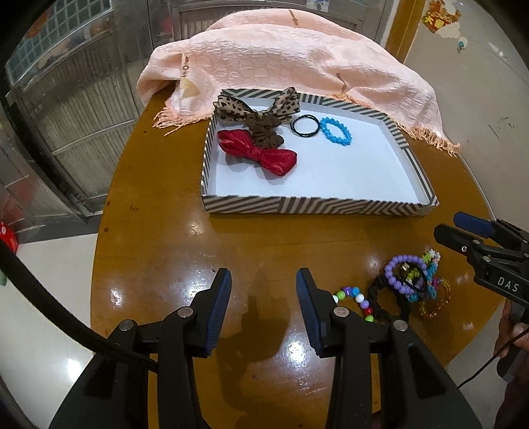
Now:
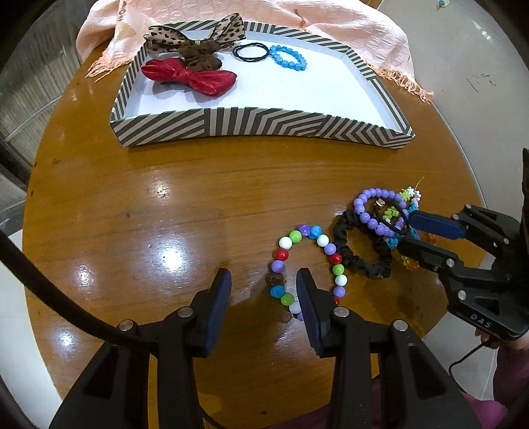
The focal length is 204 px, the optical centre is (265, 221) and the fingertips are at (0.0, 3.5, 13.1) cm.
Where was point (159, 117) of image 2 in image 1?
[245, 199]
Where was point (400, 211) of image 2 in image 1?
[421, 272]
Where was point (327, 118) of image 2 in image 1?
[369, 202]
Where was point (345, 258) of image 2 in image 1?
[375, 311]
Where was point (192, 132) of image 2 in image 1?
[267, 210]
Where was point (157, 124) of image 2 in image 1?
[241, 203]
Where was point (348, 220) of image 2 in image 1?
[379, 282]
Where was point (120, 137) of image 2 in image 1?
[207, 206]
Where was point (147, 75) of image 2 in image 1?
[224, 150]
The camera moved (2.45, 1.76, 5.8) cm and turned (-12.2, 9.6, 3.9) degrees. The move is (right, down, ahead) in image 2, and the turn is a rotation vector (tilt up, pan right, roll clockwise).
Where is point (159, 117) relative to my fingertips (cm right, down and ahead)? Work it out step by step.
In image 1: (245, 199)
Lens distortion: too large to triangulate
Depth by eye ~ 12.0 cm
Right of the camera ~ -7.7 cm
Down from the camera ~ -7.6 cm
From the fingertips = (right, down, depth) - fingertips = (-7.7, -7.6, 12.0) - (0.0, 3.5, 13.1) = (-7.7, -11.1, -1.1) cm
Would closing now pinch that exact spot? no
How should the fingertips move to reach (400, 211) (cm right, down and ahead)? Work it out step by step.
In image 1: (421, 272)
Lens distortion: too large to triangulate
Depth by eye ~ 18.0 cm
Right of the camera ~ 14.3 cm
Down from the camera ~ -1.1 cm
From the fingertips = (right, down, depth) - fingertips = (14.3, -1.1, 18.0) - (0.0, 3.5, 13.1) = (14.3, -4.6, 4.9) cm
Would closing now pinch that exact spot? no
